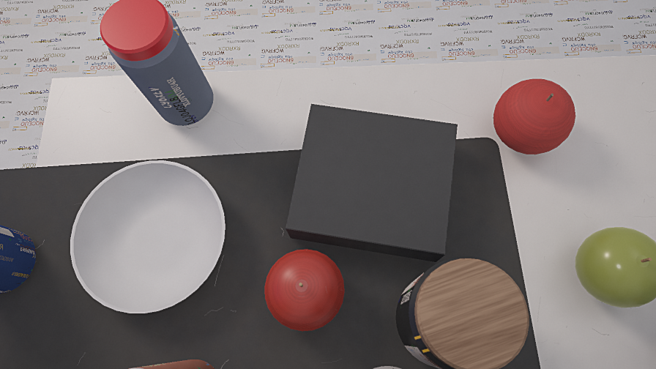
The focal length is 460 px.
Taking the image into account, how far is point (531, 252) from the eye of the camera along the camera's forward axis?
1.472ft

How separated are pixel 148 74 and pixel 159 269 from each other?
0.18 m

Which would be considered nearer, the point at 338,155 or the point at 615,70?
the point at 338,155

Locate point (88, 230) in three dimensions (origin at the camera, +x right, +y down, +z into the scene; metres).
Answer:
(-0.229, 0.045, 0.446)

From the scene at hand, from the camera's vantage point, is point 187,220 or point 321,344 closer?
point 321,344

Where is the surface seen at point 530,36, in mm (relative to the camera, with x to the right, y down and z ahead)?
(654, -476, 1499)

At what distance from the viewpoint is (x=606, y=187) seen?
467 mm

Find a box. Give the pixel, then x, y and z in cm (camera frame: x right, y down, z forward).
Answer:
[374, 183], at (4.3, -0.1, 42.9)

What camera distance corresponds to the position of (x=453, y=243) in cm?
45.3

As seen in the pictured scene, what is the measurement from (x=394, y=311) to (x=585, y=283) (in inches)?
6.67

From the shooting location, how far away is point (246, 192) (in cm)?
47.6

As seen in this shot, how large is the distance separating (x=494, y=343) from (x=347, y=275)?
0.537 feet

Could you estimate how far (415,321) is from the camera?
0.34m

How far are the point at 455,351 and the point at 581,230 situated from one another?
0.23 m

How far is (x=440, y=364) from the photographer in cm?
32.9

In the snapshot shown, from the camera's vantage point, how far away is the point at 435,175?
16.91 inches

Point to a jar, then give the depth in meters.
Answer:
[463,316], 0.320 meters

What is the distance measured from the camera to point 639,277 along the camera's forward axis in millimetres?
377

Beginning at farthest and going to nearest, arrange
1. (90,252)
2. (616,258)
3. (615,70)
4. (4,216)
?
(615,70)
(4,216)
(90,252)
(616,258)

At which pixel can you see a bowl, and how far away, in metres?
[147, 236], 0.461 metres
